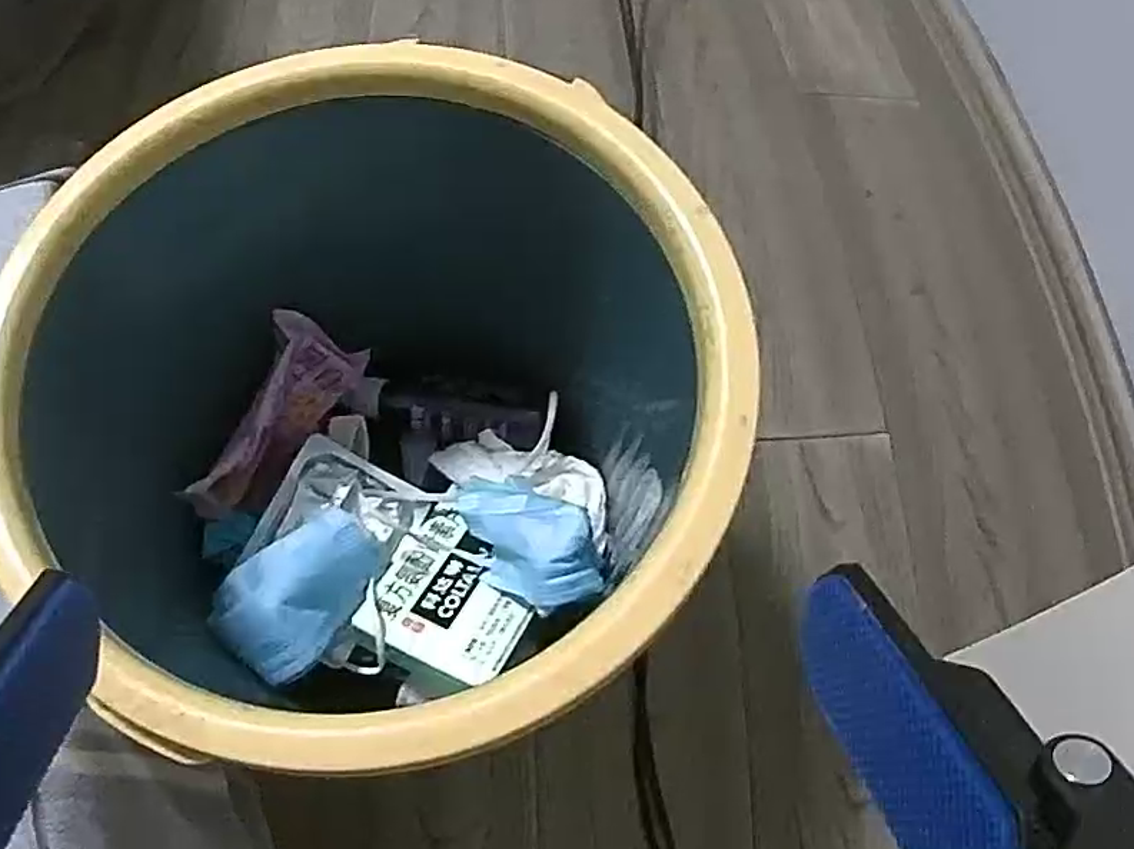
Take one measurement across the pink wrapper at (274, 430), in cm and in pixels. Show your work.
Actual span ≈ 10.0 cm
Edges: (234, 511), (324, 333)
Span in pixels = sqrt((324 - 234)^2 + (511 - 333)^2) = 199 px
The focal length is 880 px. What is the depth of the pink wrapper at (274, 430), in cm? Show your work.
Depth = focal length * actual span / span in pixels = 880 * 10.0 / 199 = 44.2 cm
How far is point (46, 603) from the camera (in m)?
0.096
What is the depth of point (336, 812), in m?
0.434
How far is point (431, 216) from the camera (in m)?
0.386
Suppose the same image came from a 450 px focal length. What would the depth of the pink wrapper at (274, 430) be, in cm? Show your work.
Depth = focal length * actual span / span in pixels = 450 * 10.0 / 199 = 22.6 cm
